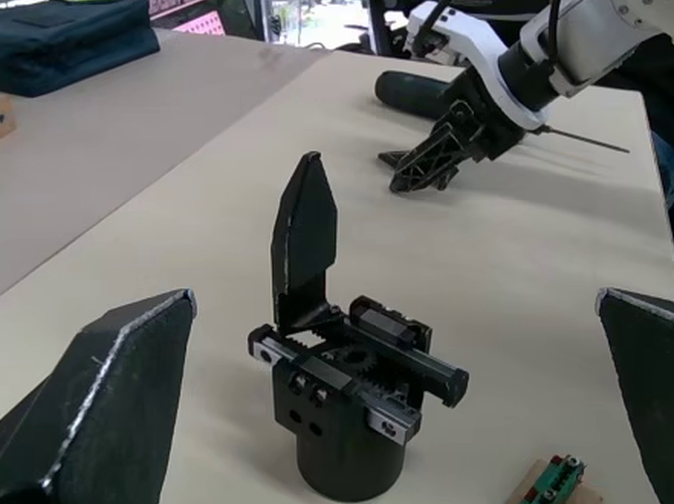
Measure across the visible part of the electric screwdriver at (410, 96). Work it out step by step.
Actual span ≈ 3.9 cm
Opposite edges: (406, 114), (416, 75)
Apparent span = √((416 − 406)² + (114 − 75)²) = 40 px
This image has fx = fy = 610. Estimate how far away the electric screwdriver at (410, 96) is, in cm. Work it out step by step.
Depth = focal length × actual span / apparent span = 610 × 3.9 / 40 = 59.5 cm
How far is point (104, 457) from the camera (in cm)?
6.7
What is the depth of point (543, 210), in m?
0.457
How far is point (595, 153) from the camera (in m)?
0.542
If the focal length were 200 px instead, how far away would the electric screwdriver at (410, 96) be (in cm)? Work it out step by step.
Depth = focal length × actual span / apparent span = 200 × 3.9 / 40 = 19.5 cm
